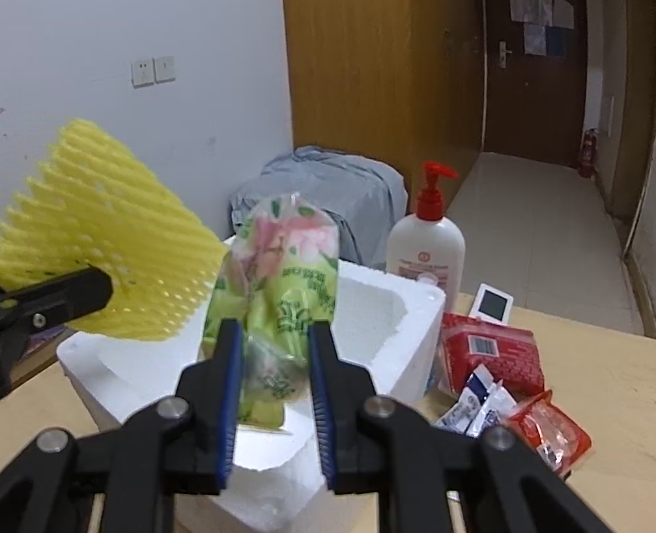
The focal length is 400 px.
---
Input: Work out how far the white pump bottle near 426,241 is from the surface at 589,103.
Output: about 3.84 metres
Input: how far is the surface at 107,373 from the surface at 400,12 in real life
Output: about 1.58 metres
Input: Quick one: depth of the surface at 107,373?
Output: about 0.19 metres
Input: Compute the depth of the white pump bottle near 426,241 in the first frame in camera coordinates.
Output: about 0.38 metres
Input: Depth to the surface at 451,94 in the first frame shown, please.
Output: about 2.08 metres
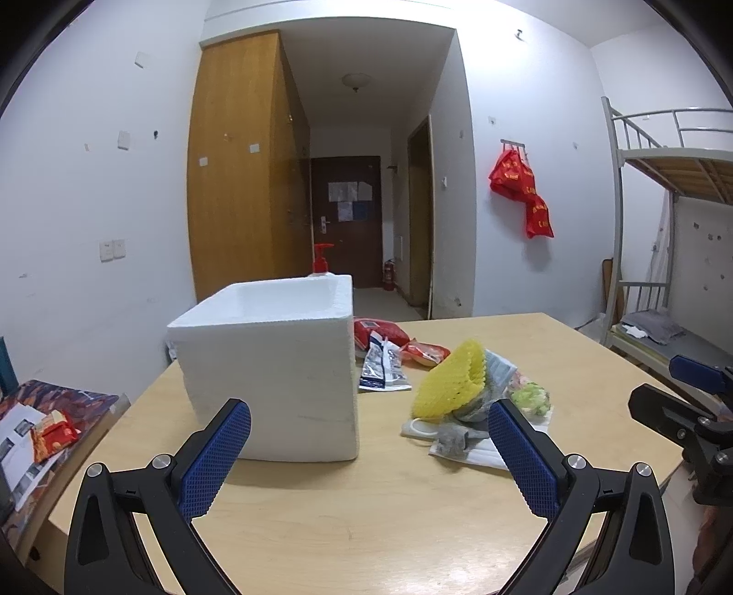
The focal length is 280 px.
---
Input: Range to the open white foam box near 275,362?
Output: about 0.23 metres
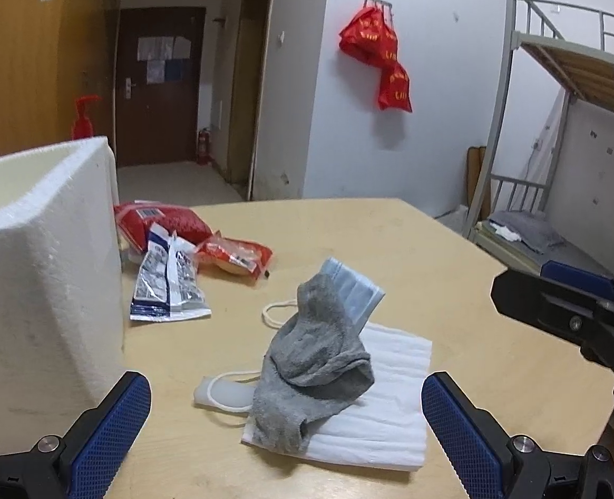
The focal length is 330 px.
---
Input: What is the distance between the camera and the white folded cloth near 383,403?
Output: about 0.21 metres
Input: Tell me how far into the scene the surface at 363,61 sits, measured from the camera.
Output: about 1.49 metres
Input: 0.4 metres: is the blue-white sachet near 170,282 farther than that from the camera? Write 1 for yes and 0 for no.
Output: 0
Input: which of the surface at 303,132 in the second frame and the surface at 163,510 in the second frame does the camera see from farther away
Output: the surface at 303,132 in the second frame
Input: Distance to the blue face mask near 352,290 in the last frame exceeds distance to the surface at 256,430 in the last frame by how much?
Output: about 0.05 metres
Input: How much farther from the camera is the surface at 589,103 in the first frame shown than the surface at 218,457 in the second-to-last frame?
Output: 2.89 metres
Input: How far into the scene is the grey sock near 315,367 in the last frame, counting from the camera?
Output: about 0.20 metres
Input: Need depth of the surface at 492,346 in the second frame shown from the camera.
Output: about 0.52 metres
